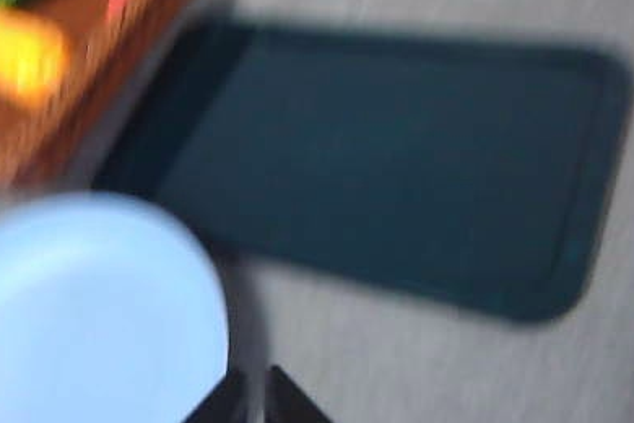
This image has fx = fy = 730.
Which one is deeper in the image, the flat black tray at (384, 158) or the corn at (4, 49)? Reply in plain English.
The farther one is the corn.

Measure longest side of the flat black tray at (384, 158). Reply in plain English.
Around 269 millimeters long.

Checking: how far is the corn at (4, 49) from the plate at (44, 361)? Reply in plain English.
About 200 millimeters.

